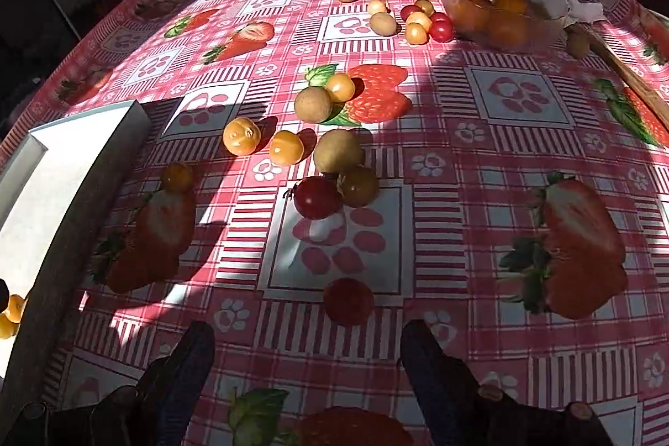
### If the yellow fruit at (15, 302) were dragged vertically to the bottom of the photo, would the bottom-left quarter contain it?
yes

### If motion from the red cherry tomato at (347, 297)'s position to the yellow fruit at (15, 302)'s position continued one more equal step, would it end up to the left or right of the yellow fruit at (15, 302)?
left

